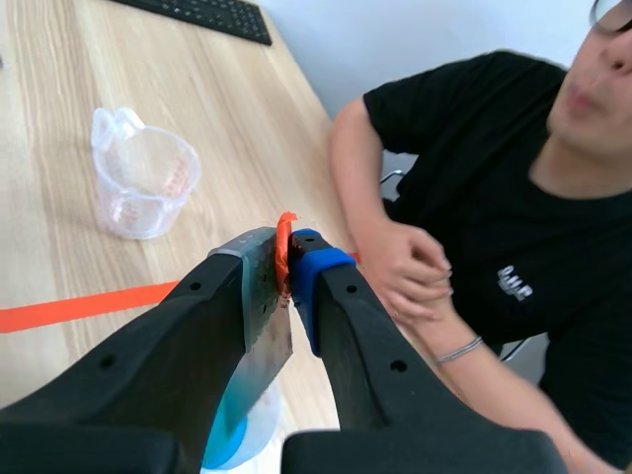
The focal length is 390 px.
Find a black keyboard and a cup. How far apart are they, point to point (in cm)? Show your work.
Black keyboard: at (233, 17), depth ≈ 74.2 cm
Cup: at (148, 168), depth ≈ 41.0 cm
Offset in the image plane ≈ 35.1 cm
Depth offset = 74.2 − 41.0 = 33.2 cm
Straight-line distance = √(offset in the image plane² + depth offset²) = √(35.1² + 33.2²) = 48.3 cm
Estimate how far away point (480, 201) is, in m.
0.57
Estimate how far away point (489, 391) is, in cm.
48.2
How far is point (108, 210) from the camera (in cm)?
36.3
